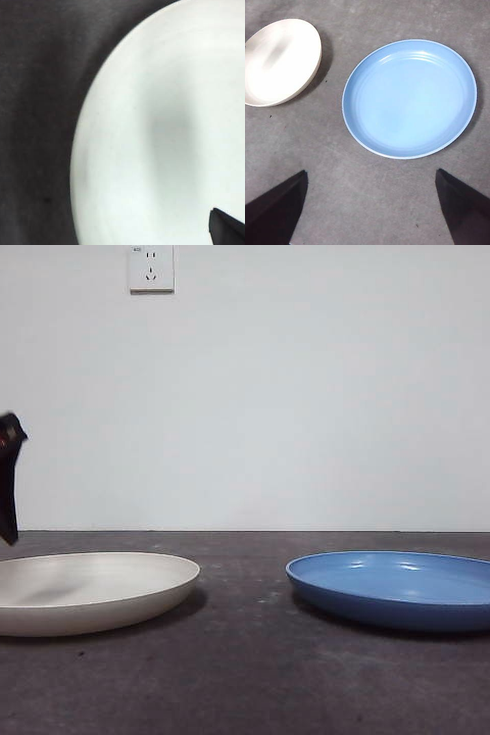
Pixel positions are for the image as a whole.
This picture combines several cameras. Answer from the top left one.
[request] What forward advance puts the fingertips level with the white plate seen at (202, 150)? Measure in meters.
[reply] 0.074
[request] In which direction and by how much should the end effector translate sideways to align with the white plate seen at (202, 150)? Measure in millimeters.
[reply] right: 60
